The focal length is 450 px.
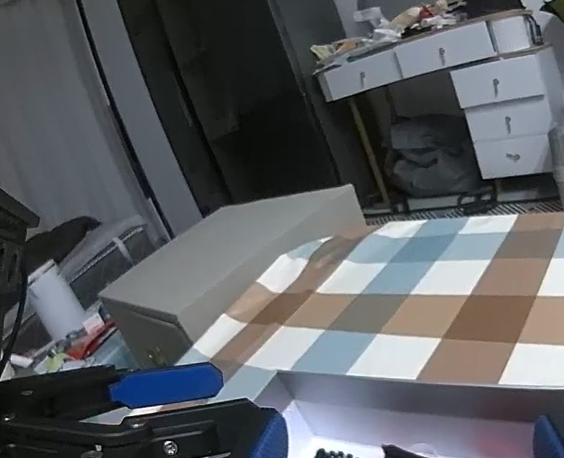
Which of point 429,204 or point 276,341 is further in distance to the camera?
point 429,204

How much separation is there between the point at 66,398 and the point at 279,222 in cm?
51.4

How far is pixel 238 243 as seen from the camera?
26.54 inches

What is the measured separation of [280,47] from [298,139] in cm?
46.0

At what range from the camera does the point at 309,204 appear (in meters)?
0.701

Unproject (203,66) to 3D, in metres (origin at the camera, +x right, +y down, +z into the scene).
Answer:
(-0.481, -0.907, 2.400)

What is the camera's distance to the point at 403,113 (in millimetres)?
2179

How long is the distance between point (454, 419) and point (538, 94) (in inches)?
59.62

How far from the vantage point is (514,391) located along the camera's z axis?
171 mm

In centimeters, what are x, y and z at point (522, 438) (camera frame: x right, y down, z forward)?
(11.5, 10.3, 17.9)

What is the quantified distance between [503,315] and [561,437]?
0.270 metres

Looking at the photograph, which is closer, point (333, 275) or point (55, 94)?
point (333, 275)

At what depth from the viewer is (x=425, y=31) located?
63.43 inches

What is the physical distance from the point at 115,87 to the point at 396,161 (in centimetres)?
221.1

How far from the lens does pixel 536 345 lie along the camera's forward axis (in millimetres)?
268

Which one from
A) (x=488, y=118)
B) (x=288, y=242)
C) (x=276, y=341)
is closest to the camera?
(x=276, y=341)

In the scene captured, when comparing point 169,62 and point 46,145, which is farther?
point 46,145

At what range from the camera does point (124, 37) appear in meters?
2.794

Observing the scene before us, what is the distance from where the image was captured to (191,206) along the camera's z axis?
10.324 feet

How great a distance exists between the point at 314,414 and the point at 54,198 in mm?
3466

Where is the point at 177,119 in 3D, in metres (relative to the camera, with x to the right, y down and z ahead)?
(-0.704, -0.711, 2.823)

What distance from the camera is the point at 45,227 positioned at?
3153mm

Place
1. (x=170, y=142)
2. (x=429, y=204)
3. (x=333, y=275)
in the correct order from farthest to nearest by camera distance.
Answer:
(x=170, y=142) → (x=429, y=204) → (x=333, y=275)
